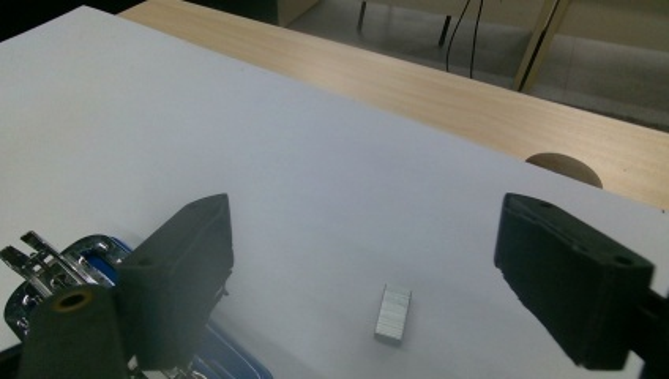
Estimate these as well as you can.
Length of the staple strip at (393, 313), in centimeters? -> 2.4 cm
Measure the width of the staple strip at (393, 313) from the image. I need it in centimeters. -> 1.2 cm
